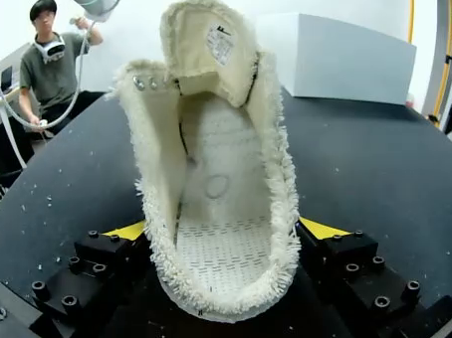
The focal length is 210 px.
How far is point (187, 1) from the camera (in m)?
0.119
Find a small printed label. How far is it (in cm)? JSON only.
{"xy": [219, 39], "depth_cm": 14.0}
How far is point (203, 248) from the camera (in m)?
0.099
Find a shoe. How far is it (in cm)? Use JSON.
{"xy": [203, 110], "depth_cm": 16.6}
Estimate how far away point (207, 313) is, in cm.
6.5
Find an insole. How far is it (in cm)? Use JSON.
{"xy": [223, 236], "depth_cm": 10.5}
